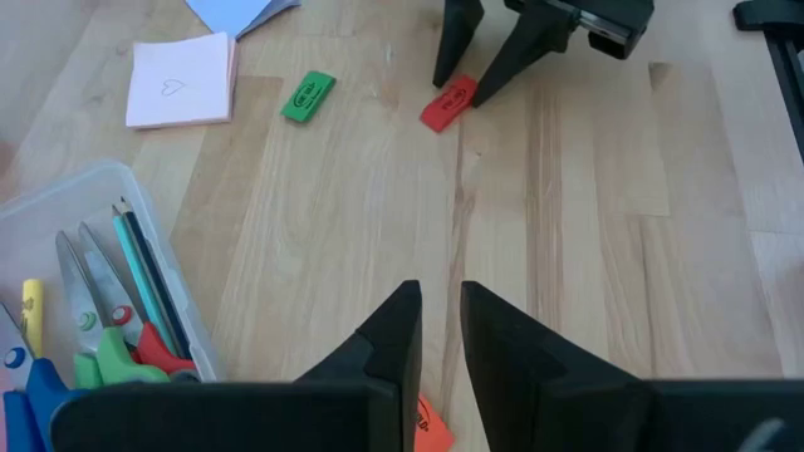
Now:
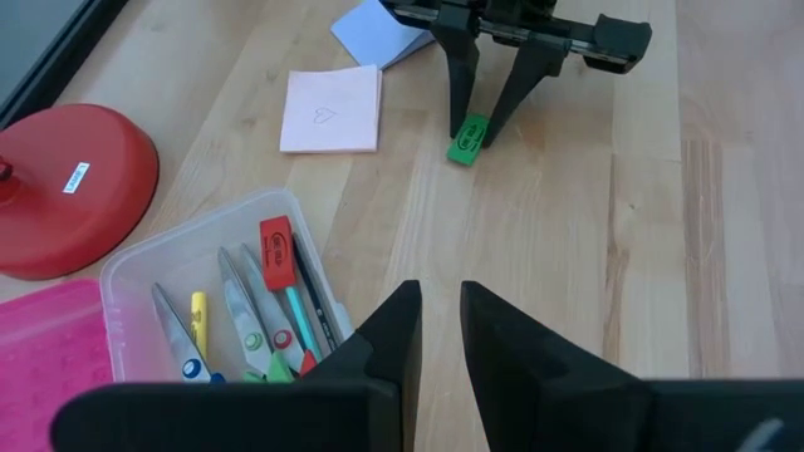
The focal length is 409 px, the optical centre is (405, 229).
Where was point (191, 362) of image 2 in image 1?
[14, 351]
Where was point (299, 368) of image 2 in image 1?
[137, 342]
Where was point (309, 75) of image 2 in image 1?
[156, 47]
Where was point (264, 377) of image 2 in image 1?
[95, 355]
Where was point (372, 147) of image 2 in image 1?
[225, 117]
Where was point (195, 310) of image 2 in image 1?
[26, 298]
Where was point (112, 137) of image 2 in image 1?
out of view
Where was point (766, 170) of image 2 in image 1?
[600, 111]
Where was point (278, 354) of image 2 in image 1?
[111, 330]
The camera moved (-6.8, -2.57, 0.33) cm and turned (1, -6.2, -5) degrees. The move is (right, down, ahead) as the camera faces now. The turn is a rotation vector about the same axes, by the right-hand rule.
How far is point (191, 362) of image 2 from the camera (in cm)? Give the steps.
Same point in image 1: (14, 351)
Lens distortion: small
With the camera's turn undone = (14, 351) rotated by (-1, 6.2, 5) degrees = (81, 318)
Shift in x = 81 - 191 = -110 px
Pixels from centre = 81 - 405 = -324 px
Depth = (focal length * move right - pixels from centre * move ahead) / shift = (409 * (-6.8) - (-324) * 0.33) / (-110) = (-2781.2 - (-106.92)) / (-110) = -2674.28 / (-110) = 24.3 cm
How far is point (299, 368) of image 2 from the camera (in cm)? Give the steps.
Same point in image 1: (137, 342)
Lens distortion: small
With the camera's turn undone = (137, 342) rotated by (-1, 6.2, 5) degrees = (187, 322)
Shift in x = 187 - 299 = -112 px
Pixels from centre = 187 - 405 = -218 px
Depth = (focal length * move right - pixels from centre * move ahead) / shift = (409 * (-6.8) - (-218) * 0.33) / (-112) = (-2781.2 - (-71.94)) / (-112) = -2709.26 / (-112) = 24.2 cm
